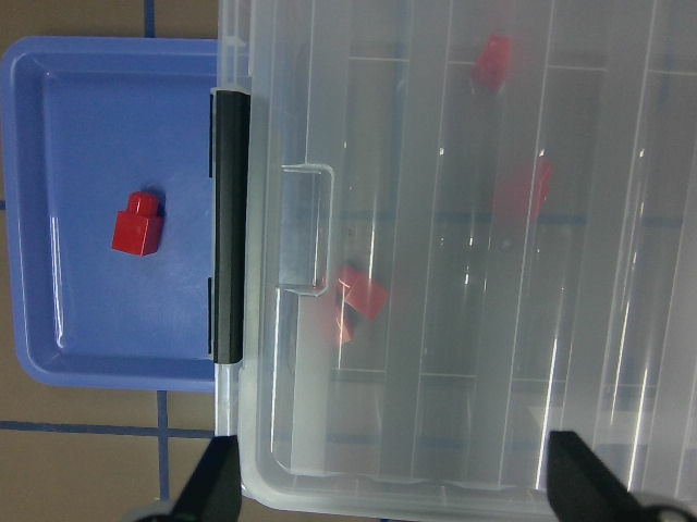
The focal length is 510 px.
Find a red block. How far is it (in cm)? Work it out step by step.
Pixel: (138, 223)
Opposite edges: (132, 254), (146, 192)
Size in the image = √((146 - 132)² + (254 - 192)²) = 64 px
Actual size ≈ 6.2 cm
Depth = focal length · actual size / size in the image = 510 · 6.2 / 64 = 49.4 cm
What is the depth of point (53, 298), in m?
0.525
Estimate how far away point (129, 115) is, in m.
0.491
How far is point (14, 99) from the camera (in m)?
0.474
